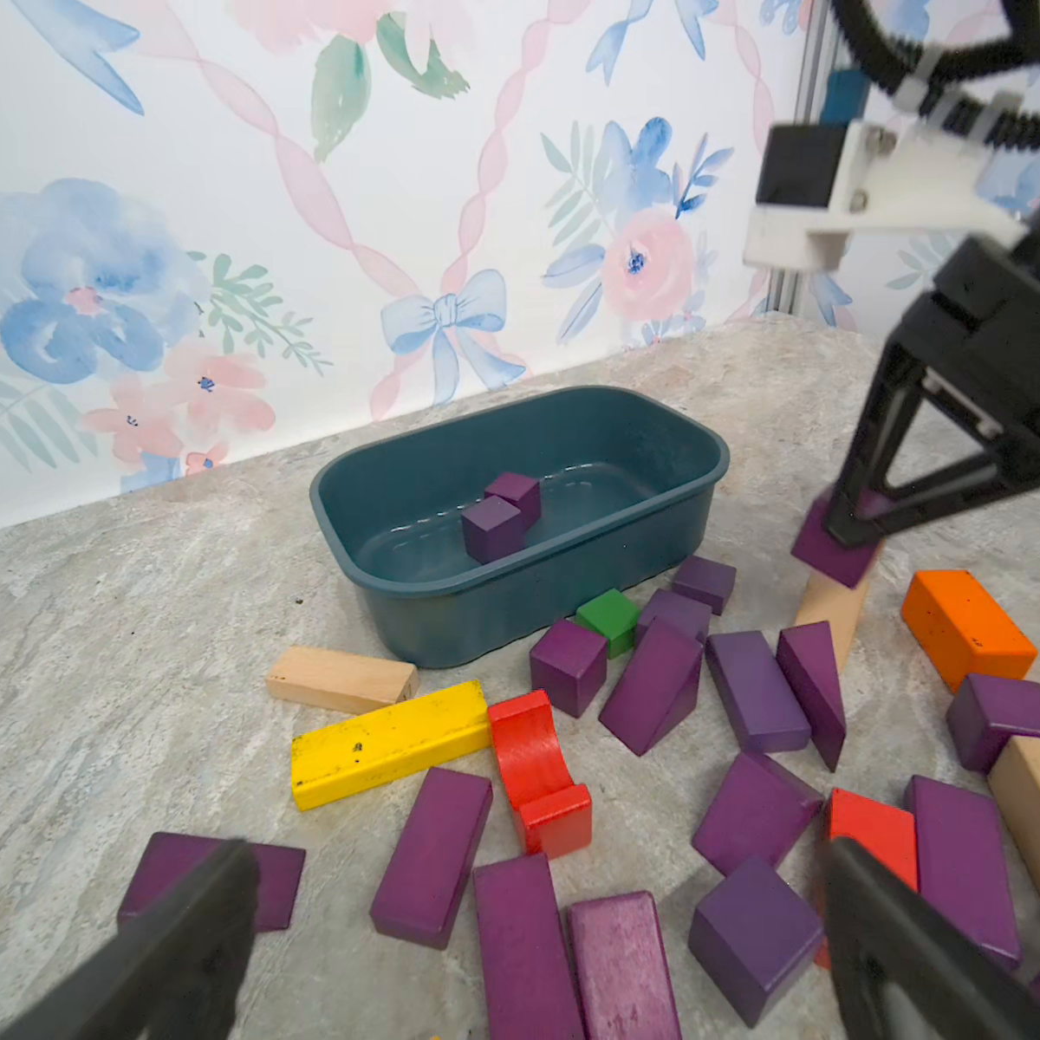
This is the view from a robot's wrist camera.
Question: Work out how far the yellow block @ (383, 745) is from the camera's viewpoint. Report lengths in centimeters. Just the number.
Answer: 26.4

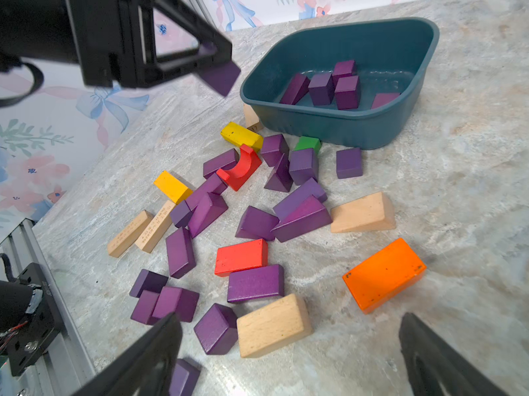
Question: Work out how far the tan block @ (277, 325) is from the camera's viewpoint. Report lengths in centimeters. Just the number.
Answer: 21.3

